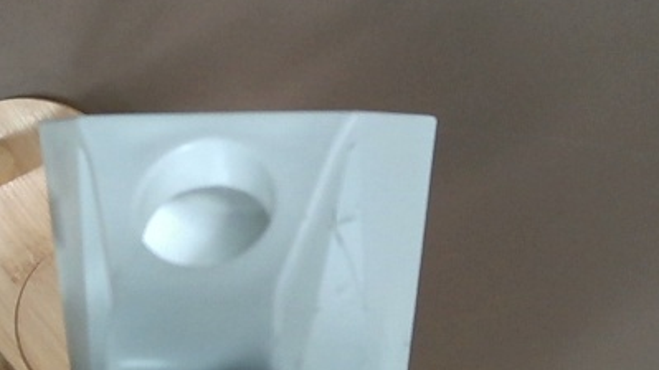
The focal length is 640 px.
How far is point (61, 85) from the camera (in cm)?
37.1
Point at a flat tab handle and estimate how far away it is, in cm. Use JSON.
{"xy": [230, 222], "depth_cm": 11.9}
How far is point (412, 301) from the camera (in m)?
0.135
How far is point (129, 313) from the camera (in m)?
0.112
